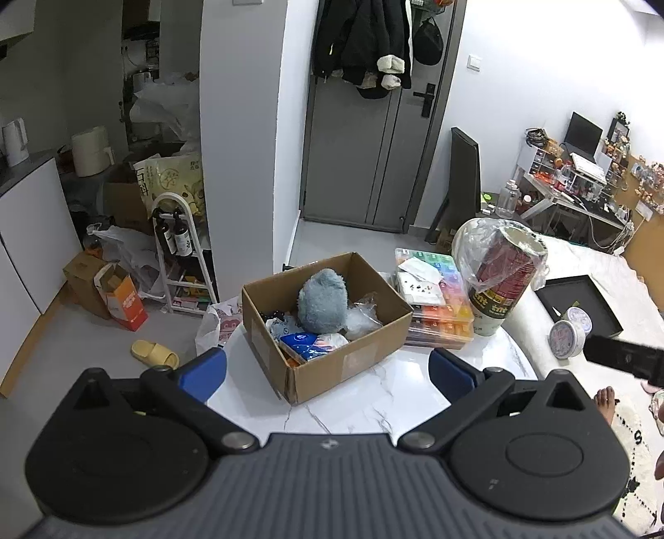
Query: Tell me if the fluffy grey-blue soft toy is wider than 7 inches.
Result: Nope.
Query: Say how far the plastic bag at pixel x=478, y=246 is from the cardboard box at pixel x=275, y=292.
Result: Looks like 13.5 inches.
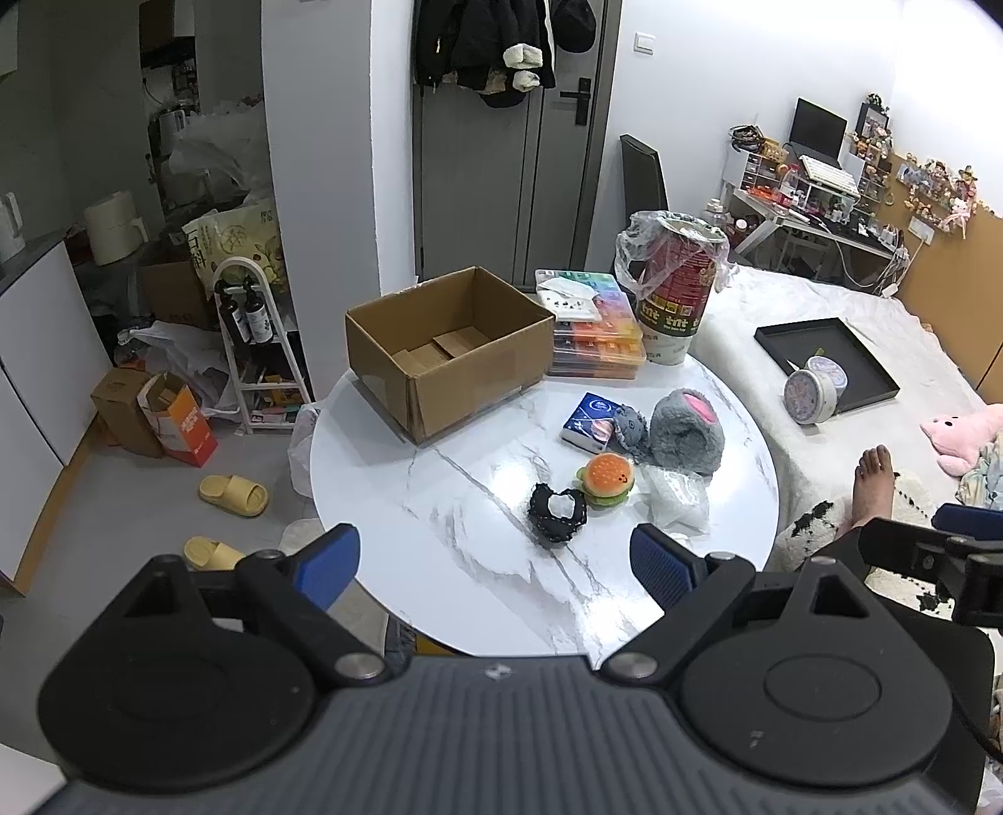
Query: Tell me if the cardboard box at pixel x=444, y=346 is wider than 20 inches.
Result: Nope.
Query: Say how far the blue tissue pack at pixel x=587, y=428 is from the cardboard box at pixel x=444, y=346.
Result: Looks like 9.3 inches.
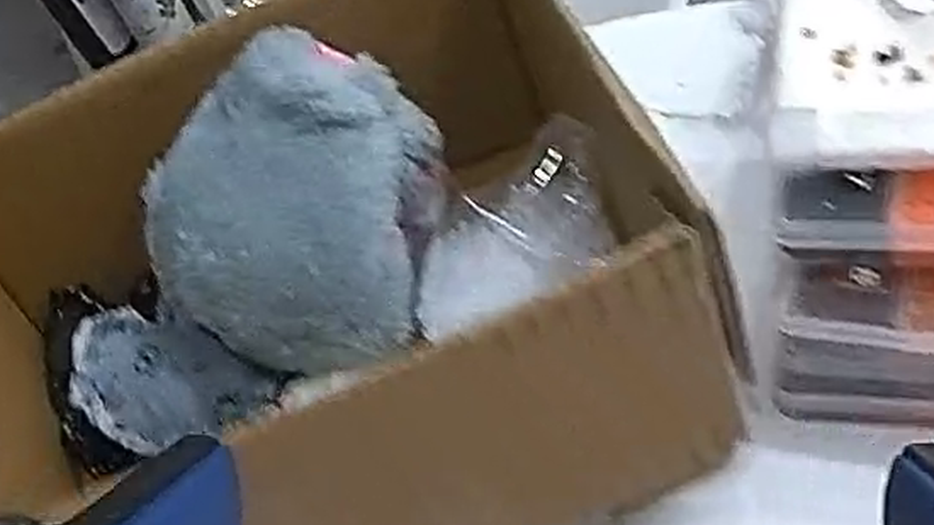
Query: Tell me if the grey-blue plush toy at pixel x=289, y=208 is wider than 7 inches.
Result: Nope.
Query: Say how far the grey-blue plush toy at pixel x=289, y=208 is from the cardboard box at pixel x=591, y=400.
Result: Looks like 4.0 inches.
